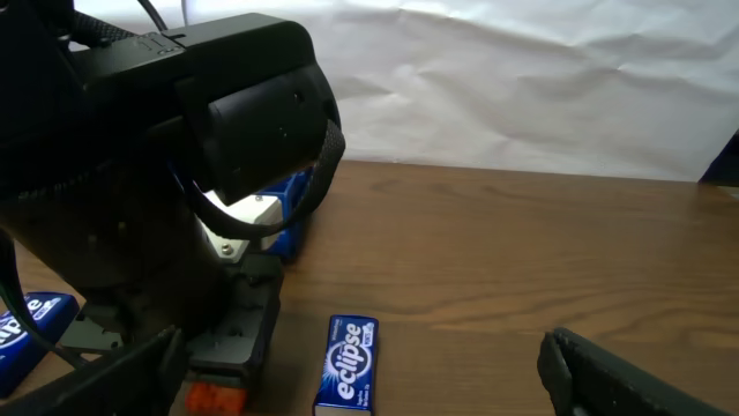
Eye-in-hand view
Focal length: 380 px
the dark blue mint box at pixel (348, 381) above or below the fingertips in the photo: Below
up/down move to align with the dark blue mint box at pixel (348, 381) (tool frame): 0.144 metres down
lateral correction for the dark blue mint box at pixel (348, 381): Left
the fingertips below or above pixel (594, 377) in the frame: Above
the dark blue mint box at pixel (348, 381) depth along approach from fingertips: 0.093 metres
